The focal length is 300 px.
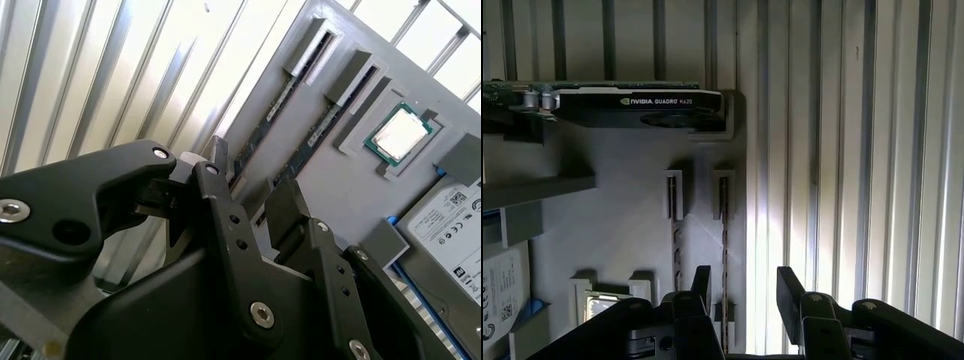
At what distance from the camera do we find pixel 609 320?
0.09m

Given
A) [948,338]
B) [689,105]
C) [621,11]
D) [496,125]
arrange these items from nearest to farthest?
1. [948,338]
2. [689,105]
3. [496,125]
4. [621,11]

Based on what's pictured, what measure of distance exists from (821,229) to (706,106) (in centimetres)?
14.0

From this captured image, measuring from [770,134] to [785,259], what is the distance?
3.95 inches

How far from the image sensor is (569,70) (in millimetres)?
226

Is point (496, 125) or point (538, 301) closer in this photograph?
point (496, 125)

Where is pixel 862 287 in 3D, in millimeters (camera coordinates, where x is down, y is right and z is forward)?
(85, 112, 238)

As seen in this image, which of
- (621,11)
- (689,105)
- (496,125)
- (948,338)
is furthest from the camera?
(621,11)

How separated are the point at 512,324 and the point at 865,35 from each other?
337mm

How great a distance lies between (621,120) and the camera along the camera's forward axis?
180 mm

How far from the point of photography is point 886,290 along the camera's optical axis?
0.24 meters

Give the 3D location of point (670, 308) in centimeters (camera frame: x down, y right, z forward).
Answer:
(4.6, -2.0, 10.8)

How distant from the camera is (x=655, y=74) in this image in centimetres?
22.4

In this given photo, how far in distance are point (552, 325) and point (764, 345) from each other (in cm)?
17.6

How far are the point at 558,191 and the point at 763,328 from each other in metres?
0.19

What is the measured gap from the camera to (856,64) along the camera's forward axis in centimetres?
22.1

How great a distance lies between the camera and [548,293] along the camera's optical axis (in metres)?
0.24

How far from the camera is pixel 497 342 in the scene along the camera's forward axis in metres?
0.20

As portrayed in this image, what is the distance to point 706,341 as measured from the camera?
0.08 m

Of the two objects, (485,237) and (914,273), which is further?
(914,273)

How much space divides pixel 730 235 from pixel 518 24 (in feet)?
0.75

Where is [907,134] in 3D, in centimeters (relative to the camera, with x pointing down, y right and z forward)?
(-3.8, 14.1, 22.5)

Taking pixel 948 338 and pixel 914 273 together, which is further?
pixel 914 273
